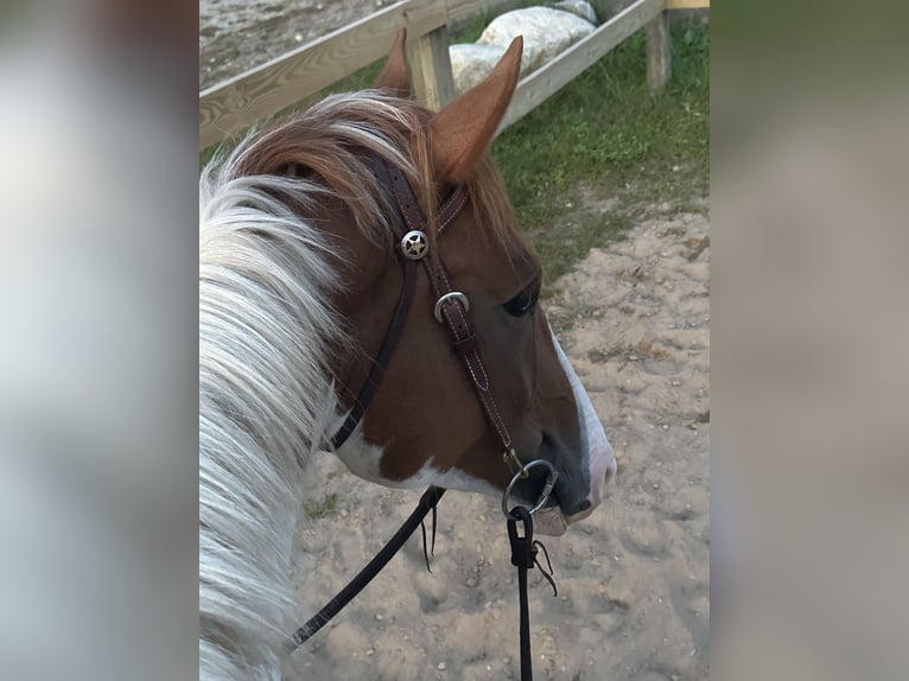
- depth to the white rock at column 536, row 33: 4884 mm
